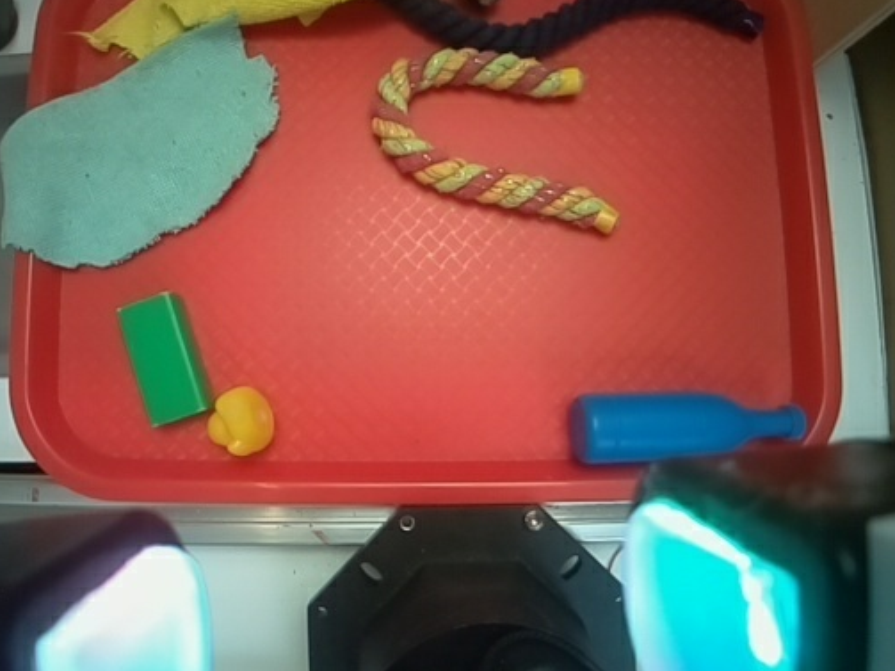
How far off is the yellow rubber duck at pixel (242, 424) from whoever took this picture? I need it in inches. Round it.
approximately 11 inches

